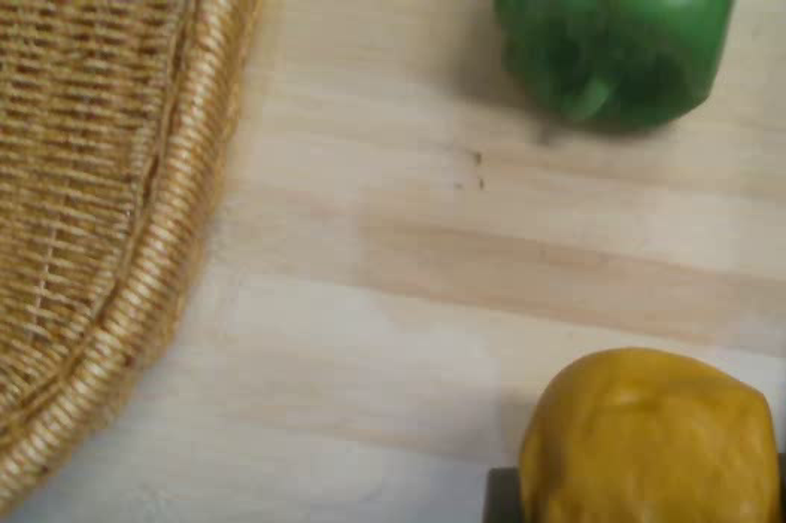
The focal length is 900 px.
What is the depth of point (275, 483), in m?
0.278
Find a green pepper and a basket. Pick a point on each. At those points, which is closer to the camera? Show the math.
Green pepper: at (612, 63), depth ≈ 25.5 cm
Basket: at (117, 88), depth ≈ 28.9 cm
Compare the depths: 25.5 < 28.9
Closer: green pepper
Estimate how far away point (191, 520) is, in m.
0.278
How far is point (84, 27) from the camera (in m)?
0.292
